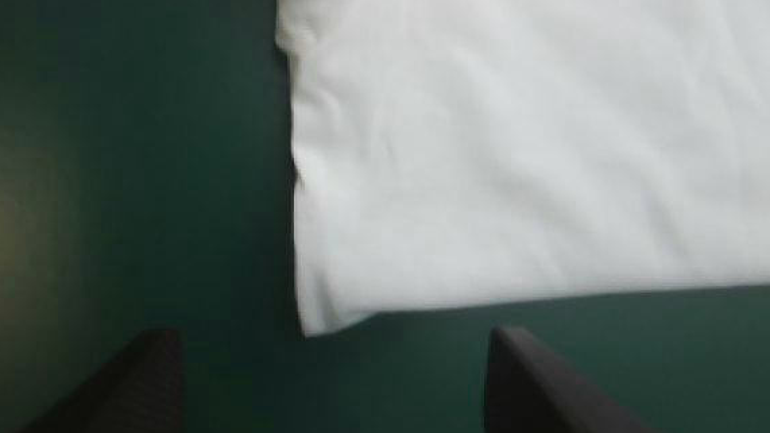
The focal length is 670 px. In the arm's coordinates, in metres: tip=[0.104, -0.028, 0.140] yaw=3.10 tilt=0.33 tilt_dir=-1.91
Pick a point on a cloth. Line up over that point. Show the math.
Cloth: pixel (531, 88)
Where the gripper would land: (316, 304)
Offset right in the image ≈ 0.065 m
Offset up in the image ≈ 0.058 m
Image right, in the arm's axes = (cos(yaw), sin(yaw)) = (cos(3.10), sin(3.10)) = (-0.999, 0.042)
Image up, in the arm's axes = (-sin(yaw), cos(yaw)) = (-0.042, -0.999)
Move = offset right · image right + offset up · image up = 0.065 · (-0.999, 0.042) + 0.058 · (-0.042, -0.999) = (-0.067, -0.055) m
Target = tip + move = (0.104, -0.028) + (-0.067, -0.055) = (0.037, -0.083) m
Length of the move = √((-0.067)² + (-0.055)²) = 0.087 m
Lined up before moving (within 0.02 m)? 0.087 ≥ 0.02, so no
